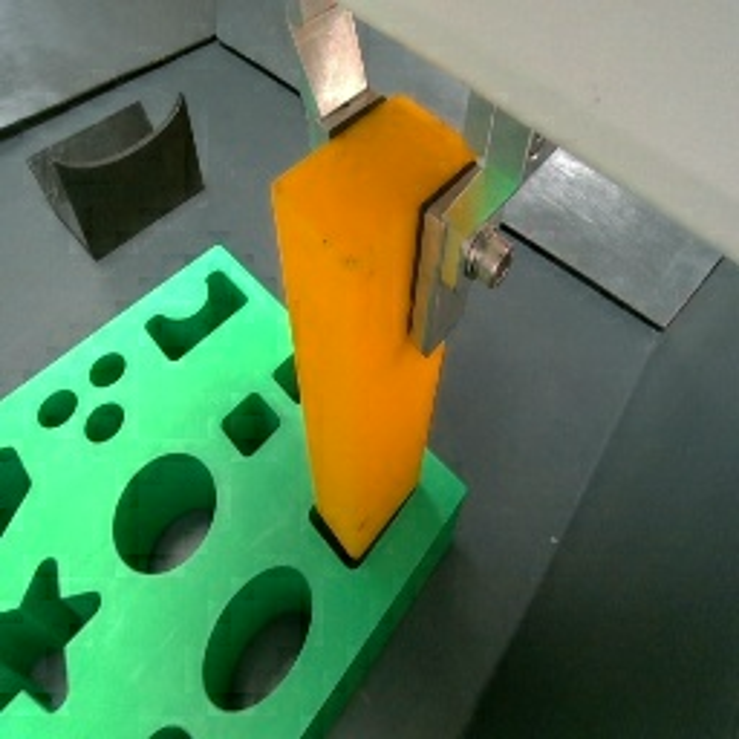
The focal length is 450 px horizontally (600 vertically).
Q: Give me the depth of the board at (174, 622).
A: 209 millimetres
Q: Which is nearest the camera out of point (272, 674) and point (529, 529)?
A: Point (272, 674)
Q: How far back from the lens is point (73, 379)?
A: 278 millimetres
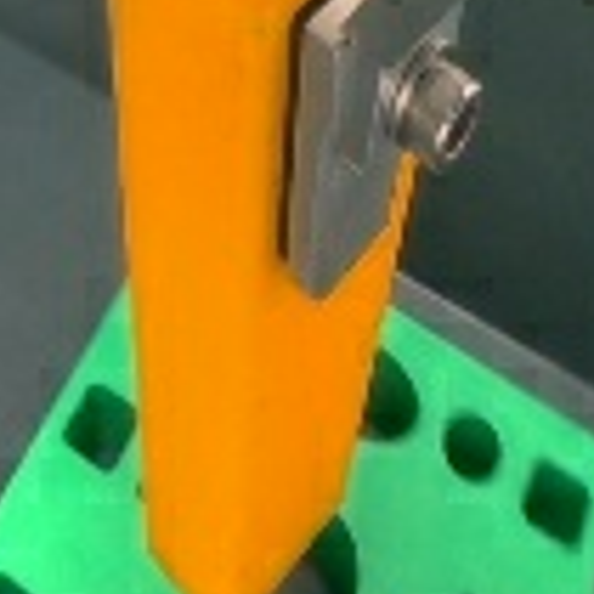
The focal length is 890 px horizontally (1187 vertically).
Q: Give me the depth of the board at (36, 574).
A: 350 millimetres
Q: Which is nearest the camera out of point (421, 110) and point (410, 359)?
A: Point (421, 110)
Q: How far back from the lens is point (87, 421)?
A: 400 millimetres
